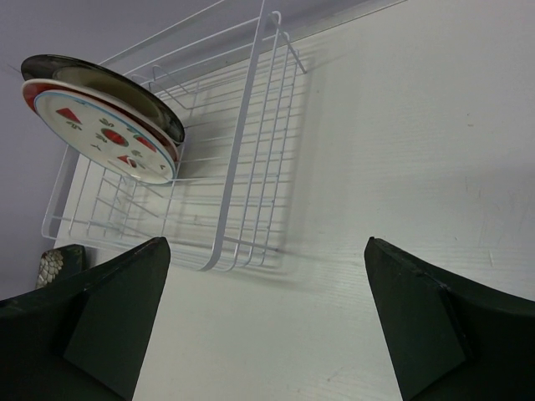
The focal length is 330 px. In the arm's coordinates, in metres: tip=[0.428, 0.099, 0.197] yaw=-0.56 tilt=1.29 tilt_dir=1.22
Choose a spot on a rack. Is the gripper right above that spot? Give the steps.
Rack: at (220, 216)
Where the gripper would land: (391, 285)
Gap right in the image ≈ -0.104 m
Gap up in the image ≈ 0.054 m
Image right, in the arm's axes = (cos(yaw), sin(yaw)) = (cos(-0.56), sin(-0.56)) = (0.847, -0.531)
Image up, in the arm's axes = (-sin(yaw), cos(yaw)) = (0.531, 0.847)
Move = gap right * image right + gap up * image up = -0.104 * (0.847, -0.531) + 0.054 * (0.531, 0.847) = (-0.059, 0.101) m
Goal = tip + move = (0.428, 0.099) + (-0.059, 0.101) = (0.369, 0.200) m
Length of the move = sqrt((-0.059)^2 + 0.101^2) = 0.117 m
Lined up (within 0.02 m)? 0.117 >= 0.02, so no
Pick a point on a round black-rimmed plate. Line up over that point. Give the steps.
Round black-rimmed plate: at (75, 71)
Where the gripper would land: (391, 285)
Gap right in the image ≈ -0.267 m
Gap up in the image ≈ 0.239 m
Image right, in the arm's axes = (cos(yaw), sin(yaw)) = (cos(-0.56), sin(-0.56)) = (0.847, -0.531)
Image up, in the arm's axes = (-sin(yaw), cos(yaw)) = (0.531, 0.847)
Move = gap right * image right + gap up * image up = -0.267 * (0.847, -0.531) + 0.239 * (0.531, 0.847) = (-0.099, 0.344) m
Goal = tip + move = (0.428, 0.099) + (-0.099, 0.344) = (0.329, 0.443) m
Length of the move = sqrt((-0.099)^2 + 0.344^2) = 0.358 m
Lined up before the move (within 0.02 m)? 0.358 >= 0.02, so no
